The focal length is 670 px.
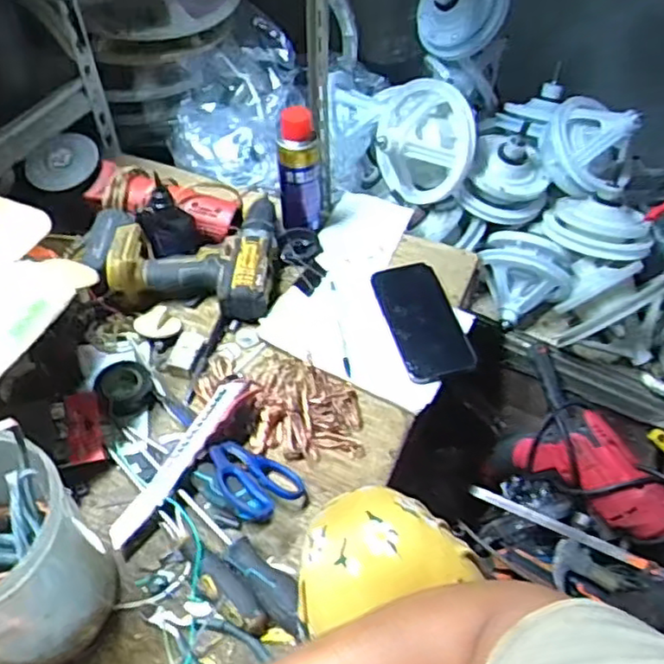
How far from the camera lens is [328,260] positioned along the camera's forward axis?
0.847 meters

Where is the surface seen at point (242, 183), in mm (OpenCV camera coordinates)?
(-132, -220, 985)

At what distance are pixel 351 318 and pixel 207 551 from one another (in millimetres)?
306

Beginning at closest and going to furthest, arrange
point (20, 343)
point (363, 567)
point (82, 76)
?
point (363, 567)
point (20, 343)
point (82, 76)

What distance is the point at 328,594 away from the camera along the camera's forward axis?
455mm

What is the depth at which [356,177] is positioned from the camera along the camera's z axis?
41.19 inches

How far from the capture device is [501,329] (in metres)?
0.943

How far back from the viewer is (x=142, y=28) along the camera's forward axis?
1.033m

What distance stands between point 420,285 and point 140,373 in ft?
1.114

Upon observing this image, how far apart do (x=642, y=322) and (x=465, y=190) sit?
11.55 inches

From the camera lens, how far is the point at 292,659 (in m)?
0.385

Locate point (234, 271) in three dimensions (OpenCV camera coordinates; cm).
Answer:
(-11.3, -7.1, 77.4)

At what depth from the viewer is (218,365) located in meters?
0.744

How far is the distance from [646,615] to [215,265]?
0.628 meters

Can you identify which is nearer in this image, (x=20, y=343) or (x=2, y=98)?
(x=20, y=343)

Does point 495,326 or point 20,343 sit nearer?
point 20,343

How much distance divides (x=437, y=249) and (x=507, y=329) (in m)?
0.177

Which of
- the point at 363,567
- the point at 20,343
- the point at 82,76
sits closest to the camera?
the point at 363,567

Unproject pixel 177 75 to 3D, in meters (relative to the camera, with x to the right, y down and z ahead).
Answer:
(-0.246, -0.408, 1.060)

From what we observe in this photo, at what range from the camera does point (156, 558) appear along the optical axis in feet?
2.033

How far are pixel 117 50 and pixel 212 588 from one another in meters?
0.849

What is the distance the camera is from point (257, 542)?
0.630m

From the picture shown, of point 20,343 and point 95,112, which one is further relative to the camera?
point 95,112
